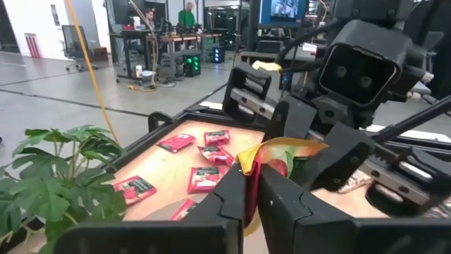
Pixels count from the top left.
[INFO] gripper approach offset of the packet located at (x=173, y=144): 0.385 m.
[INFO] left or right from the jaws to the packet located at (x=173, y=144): Left.
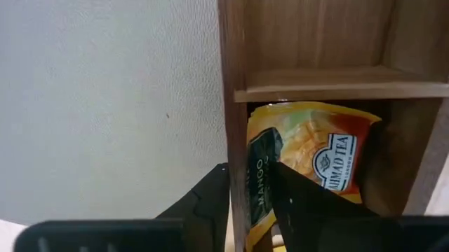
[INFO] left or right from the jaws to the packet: Right.
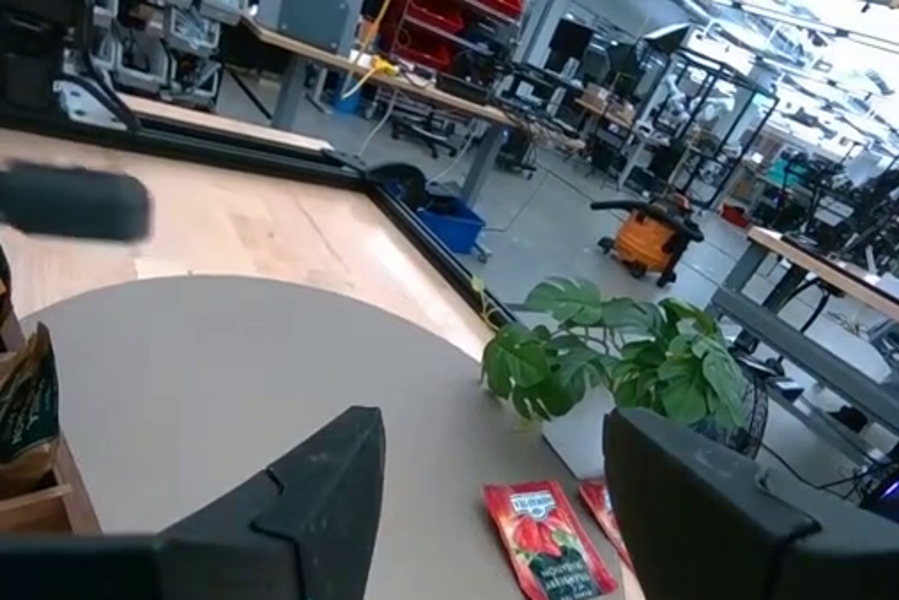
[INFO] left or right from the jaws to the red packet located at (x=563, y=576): Right.
